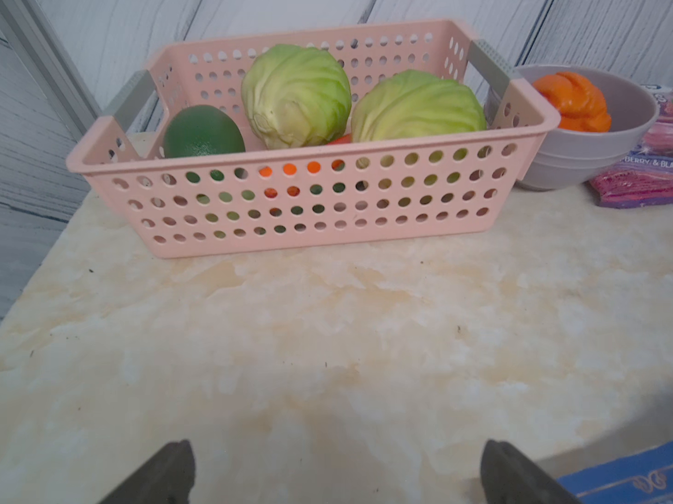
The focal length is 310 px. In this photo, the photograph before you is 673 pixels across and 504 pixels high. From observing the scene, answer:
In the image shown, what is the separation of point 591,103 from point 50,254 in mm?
420

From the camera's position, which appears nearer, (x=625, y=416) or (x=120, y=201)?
(x=625, y=416)

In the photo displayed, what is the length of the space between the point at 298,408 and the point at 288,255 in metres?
0.100

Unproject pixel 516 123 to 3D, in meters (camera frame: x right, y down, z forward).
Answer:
(0.120, -0.081, 0.217)

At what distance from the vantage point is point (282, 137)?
26.3 cm

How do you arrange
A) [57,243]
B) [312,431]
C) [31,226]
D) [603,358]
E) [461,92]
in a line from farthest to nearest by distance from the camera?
[31,226], [57,243], [461,92], [603,358], [312,431]

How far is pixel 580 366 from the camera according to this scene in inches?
7.10

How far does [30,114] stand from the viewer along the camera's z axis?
0.315m

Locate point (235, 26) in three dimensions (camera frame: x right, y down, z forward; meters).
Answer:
(-0.108, -0.223, 0.329)

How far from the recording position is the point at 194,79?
30.8cm

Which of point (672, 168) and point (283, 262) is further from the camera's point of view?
point (672, 168)

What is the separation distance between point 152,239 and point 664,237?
0.373m

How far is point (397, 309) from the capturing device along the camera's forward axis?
20.2 cm

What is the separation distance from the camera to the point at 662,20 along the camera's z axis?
37.0 cm

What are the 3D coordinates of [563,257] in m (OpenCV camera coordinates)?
(0.161, 0.004, 0.229)

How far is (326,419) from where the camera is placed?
162 mm

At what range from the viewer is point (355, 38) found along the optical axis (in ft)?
0.994

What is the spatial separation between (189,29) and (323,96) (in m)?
0.195

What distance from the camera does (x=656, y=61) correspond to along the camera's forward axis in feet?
1.296

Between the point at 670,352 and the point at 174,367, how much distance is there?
0.948 feet

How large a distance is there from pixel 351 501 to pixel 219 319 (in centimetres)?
12.1

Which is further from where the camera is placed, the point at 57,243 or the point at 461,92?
the point at 57,243

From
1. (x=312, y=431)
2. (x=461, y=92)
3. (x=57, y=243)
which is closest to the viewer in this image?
(x=312, y=431)
